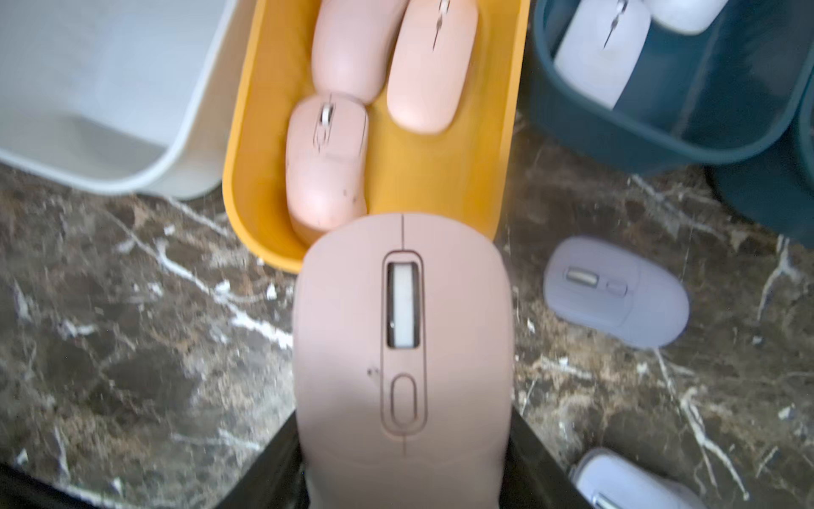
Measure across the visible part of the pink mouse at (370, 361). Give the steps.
Physical size ≈ 5.7 cm
Opposite edges: (293, 361), (513, 361)
Size in pixels = 513 − 293 = 220 px
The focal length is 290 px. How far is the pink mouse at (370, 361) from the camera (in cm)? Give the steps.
Distance = focal length × physical size ÷ size in pixels = 290 × 5.7 ÷ 220 = 7.5 cm
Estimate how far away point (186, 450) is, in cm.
22.2
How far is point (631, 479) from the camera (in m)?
0.19
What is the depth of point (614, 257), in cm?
20.0
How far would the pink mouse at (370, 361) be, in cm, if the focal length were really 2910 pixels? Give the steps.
Distance = focal length × physical size ÷ size in pixels = 2910 × 5.7 ÷ 220 = 75.4 cm
